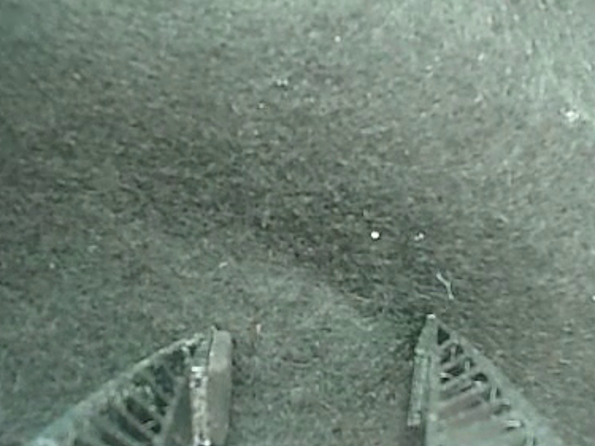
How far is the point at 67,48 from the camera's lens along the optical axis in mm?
138

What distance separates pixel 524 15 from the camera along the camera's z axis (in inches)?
5.91

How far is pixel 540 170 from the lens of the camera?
5.87 inches

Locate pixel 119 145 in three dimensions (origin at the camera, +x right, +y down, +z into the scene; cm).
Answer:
(-3.5, -1.5, 14.1)

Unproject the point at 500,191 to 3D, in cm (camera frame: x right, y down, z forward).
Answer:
(4.1, -0.6, 14.8)

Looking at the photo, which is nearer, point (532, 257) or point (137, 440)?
point (137, 440)

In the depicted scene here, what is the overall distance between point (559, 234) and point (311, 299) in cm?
5.1

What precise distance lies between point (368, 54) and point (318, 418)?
0.073 m

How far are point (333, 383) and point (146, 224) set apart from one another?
5.0cm

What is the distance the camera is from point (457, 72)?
147 millimetres

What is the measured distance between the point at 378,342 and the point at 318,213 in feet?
0.096

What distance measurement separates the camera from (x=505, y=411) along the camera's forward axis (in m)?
0.120

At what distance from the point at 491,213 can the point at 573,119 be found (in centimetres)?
2.5

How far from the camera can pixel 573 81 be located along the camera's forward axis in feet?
0.495

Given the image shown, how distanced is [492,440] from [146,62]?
0.092 meters

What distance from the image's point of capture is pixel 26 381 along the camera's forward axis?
0.453 feet

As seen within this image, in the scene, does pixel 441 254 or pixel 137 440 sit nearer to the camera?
pixel 137 440

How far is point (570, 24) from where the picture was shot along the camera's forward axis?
0.152m

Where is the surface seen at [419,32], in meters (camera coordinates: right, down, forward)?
(0.024, -0.038, 0.146)

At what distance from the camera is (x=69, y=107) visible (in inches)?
5.50
